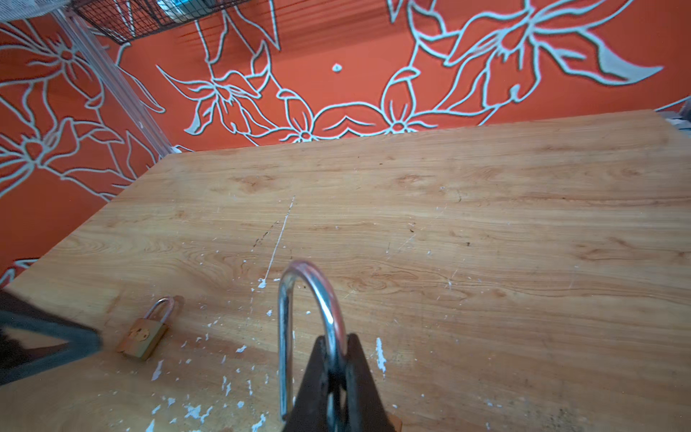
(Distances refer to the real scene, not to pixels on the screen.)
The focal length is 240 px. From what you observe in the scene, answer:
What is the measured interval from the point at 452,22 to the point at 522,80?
0.520ft

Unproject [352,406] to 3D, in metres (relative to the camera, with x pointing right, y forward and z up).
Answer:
(0.004, 0.064, -0.049)

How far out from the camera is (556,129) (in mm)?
405

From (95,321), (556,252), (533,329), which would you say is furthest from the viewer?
(95,321)

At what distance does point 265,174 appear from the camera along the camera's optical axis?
538 millimetres

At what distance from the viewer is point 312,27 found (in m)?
0.466

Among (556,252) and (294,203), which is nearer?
(556,252)

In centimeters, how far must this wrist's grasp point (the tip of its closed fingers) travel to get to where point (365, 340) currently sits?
17.5

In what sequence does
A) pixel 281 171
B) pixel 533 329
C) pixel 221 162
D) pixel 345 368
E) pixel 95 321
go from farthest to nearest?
pixel 221 162, pixel 281 171, pixel 95 321, pixel 533 329, pixel 345 368

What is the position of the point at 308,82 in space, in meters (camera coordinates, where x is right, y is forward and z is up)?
(-0.064, 0.536, 0.260)

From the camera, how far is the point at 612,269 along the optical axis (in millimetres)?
239

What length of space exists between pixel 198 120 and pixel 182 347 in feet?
1.963

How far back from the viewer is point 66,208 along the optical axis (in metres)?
0.590

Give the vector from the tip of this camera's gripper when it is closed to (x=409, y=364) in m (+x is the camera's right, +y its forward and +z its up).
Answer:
(0.069, 0.130, -0.085)

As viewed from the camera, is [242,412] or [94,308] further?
[94,308]

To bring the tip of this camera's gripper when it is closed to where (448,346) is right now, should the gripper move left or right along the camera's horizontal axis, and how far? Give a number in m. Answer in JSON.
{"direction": "right", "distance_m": 0.106}

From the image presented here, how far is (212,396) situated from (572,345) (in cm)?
33.6

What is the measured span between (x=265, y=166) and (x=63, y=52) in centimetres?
56.1

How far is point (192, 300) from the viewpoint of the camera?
1.112 feet

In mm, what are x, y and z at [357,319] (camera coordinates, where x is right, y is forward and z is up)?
(22, 265, -114)

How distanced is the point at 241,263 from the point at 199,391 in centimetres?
15.2

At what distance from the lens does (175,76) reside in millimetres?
621

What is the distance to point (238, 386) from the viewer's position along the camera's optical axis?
0.246 meters

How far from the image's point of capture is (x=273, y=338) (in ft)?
0.895

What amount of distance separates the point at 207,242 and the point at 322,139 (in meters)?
0.349

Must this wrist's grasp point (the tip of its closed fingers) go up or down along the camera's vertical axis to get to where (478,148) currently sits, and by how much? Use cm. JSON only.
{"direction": "up", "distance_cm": 14.7}

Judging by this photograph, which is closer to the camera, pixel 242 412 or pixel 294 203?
pixel 242 412
